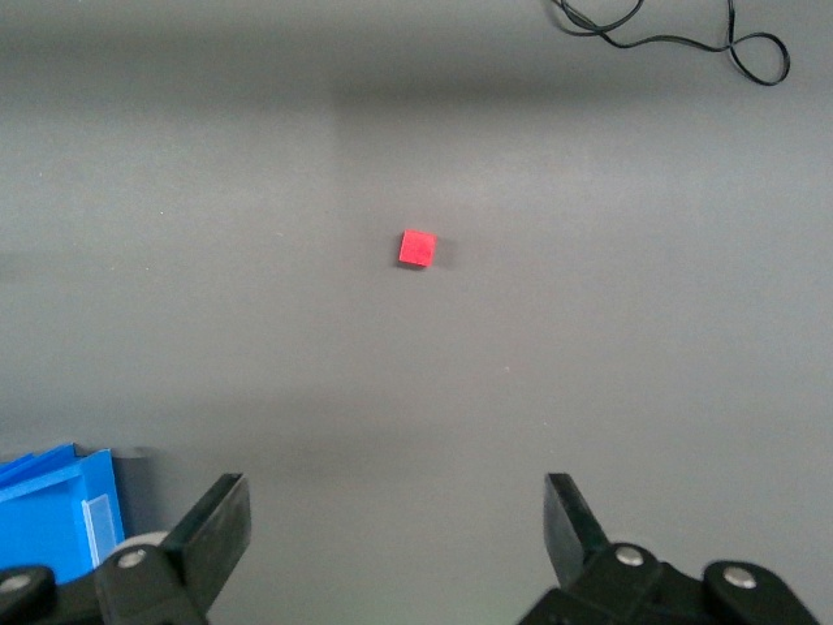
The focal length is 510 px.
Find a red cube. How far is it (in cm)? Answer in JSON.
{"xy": [418, 244], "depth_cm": 58.3}
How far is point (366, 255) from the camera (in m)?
0.60
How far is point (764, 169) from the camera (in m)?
0.58
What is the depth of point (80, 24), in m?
0.57
